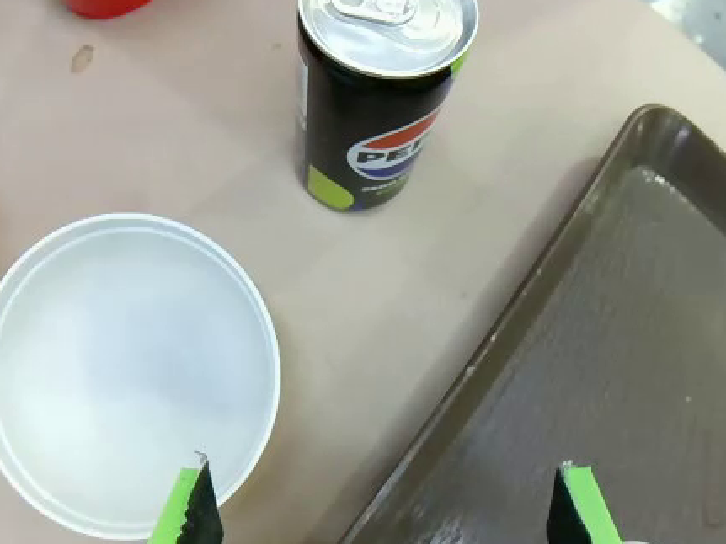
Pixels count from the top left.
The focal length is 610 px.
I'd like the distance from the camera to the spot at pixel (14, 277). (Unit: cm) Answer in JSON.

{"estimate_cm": 19.9}

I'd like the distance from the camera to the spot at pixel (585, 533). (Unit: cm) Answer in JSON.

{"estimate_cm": 10.3}

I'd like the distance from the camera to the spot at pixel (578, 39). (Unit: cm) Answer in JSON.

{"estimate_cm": 30.3}

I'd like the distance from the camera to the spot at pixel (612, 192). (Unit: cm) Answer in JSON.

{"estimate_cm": 28.0}

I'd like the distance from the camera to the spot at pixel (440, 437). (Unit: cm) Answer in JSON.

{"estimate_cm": 23.4}

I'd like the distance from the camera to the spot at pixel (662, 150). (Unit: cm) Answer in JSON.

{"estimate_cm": 28.1}

